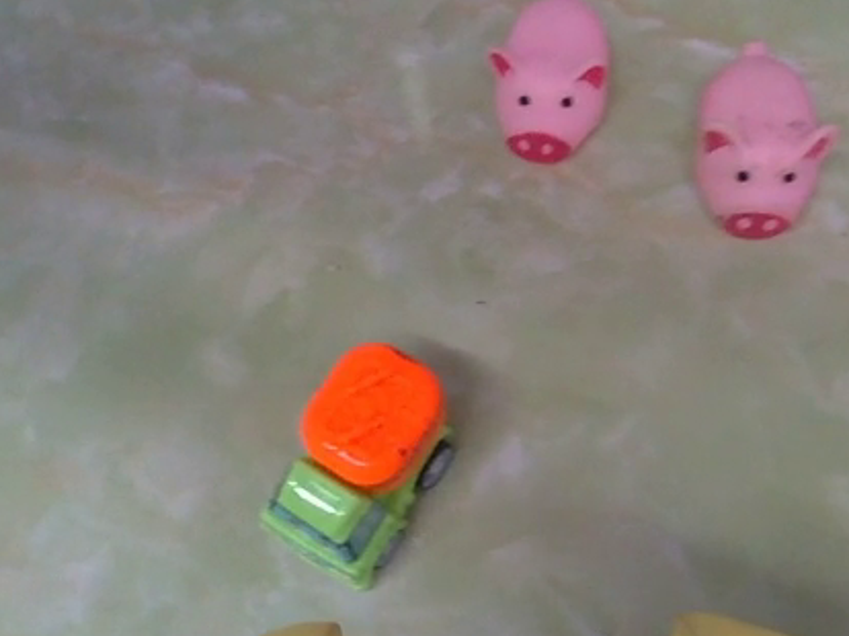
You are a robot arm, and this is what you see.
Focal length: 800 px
Working left-to-right across the frame, which of the orange-topped block near column 372, row 415 and the pig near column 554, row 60 gets handled last, the orange-topped block near column 372, row 415 or the pig?

the pig

To check whether a tray fits between them, you run a ruler from the orange-topped block near column 372, row 415 toward the pig. Which way in the picture does it point, right or left?

right

Discarding the one that sits higher in the picture, which of the orange-topped block near column 372, row 415 or the pig is kept?

the orange-topped block

